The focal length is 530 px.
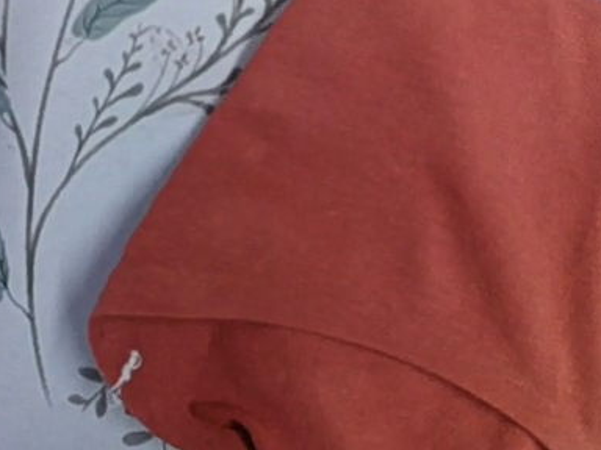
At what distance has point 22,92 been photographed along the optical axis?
0.10 meters

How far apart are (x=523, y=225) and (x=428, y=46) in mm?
38

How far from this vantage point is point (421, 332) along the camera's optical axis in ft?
0.30

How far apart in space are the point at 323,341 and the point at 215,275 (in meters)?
0.02

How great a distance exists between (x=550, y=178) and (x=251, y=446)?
7.5 centimetres

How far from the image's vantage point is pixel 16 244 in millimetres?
97

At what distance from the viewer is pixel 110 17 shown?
100mm

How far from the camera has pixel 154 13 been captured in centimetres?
10.1

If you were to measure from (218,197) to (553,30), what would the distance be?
76mm

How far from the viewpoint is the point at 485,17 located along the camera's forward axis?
0.10 meters

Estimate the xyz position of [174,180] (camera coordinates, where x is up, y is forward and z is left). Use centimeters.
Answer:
(0.8, 9.6, 2.3)

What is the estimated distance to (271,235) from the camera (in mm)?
95

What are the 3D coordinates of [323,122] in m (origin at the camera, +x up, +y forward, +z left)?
(0.019, 0.096, -0.004)

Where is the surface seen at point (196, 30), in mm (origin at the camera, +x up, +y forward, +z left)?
(39, 100, 20)

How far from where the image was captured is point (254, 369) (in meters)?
0.09

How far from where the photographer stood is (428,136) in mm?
95

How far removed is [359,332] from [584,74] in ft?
0.23

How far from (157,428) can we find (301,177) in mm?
54
